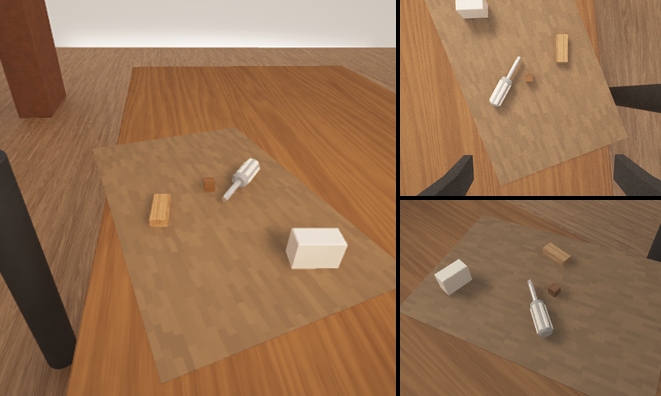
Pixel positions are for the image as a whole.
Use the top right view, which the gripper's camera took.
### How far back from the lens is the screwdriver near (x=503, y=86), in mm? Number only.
375

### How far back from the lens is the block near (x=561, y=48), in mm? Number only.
381

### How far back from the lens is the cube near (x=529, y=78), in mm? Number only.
382

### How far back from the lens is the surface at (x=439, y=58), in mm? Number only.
407

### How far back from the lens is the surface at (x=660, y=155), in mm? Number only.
1010

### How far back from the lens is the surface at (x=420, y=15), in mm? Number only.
405

